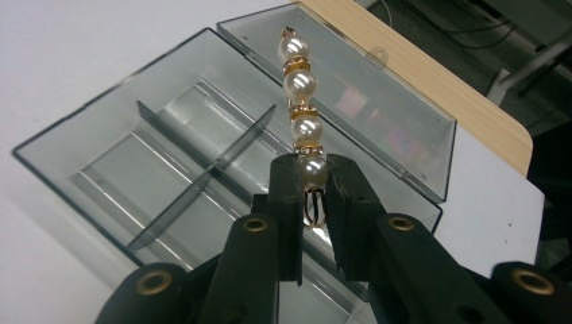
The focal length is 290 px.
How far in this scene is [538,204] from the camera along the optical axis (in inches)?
9.93

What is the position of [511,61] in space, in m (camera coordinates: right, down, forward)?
(1.137, -0.502, 1.460)

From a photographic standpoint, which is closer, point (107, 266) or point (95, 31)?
point (107, 266)

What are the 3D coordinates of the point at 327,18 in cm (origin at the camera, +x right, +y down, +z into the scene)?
(4.3, -14.8, 30.2)

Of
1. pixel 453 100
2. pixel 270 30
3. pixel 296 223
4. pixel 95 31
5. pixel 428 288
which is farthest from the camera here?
pixel 453 100

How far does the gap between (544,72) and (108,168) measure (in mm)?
1797

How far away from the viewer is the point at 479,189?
0.796ft

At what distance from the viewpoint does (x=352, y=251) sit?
76 mm

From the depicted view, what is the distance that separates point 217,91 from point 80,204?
0.112 meters

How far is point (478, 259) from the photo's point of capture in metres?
0.213

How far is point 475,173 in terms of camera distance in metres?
0.249

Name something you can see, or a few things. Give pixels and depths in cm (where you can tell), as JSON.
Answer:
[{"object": "open lid", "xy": [378, 100], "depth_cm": 25.4}, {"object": "pearl strand", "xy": [301, 95]}, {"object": "clear compartment box", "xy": [122, 145]}]

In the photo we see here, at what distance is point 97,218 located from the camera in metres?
0.163

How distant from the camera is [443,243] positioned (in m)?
0.212

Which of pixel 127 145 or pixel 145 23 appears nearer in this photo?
pixel 127 145

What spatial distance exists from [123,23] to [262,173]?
0.525 feet

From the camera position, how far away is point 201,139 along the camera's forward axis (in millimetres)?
196

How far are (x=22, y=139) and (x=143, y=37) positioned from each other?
108 mm
